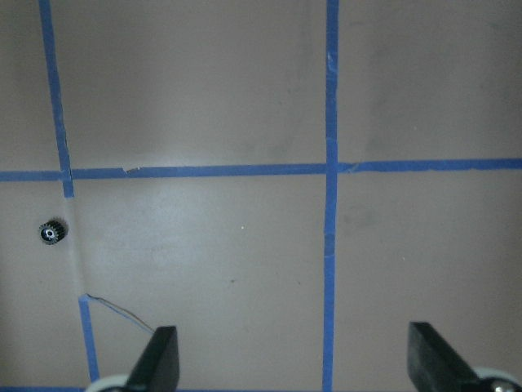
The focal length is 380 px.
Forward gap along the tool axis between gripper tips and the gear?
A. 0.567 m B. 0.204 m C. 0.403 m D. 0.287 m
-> B
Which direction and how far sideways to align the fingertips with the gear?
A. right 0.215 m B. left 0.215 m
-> B
